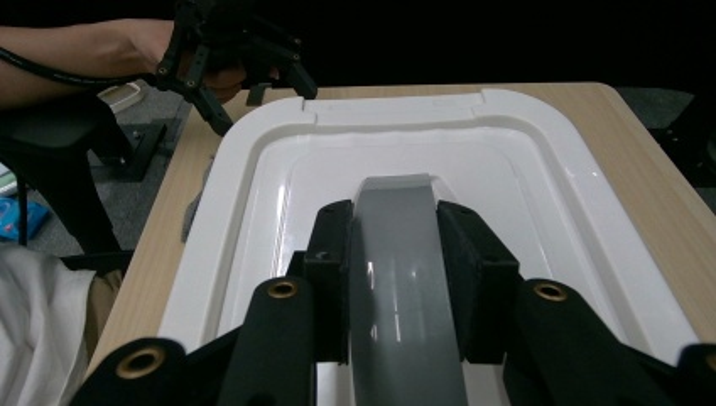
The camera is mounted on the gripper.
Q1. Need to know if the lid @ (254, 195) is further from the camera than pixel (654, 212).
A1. No

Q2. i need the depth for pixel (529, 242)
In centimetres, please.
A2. Approximately 12.9 centimetres

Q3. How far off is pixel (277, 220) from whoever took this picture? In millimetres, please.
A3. Approximately 134 millimetres

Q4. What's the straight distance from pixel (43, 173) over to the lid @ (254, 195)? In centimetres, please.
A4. Approximately 46.6 centimetres

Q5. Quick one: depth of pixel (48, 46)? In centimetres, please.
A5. Approximately 36.9 centimetres

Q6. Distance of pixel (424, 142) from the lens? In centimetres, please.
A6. Approximately 17.5 centimetres

